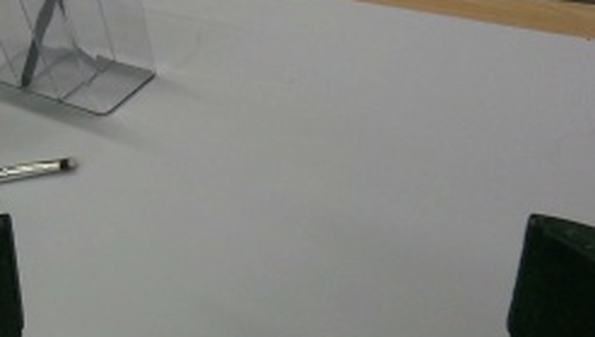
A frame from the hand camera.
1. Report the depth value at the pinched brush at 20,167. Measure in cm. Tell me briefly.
About 28.9 centimeters.
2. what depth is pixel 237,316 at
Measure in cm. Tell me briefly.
Approximately 22.1 centimeters.
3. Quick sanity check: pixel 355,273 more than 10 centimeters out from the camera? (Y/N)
Y
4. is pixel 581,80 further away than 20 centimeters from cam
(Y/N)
Y
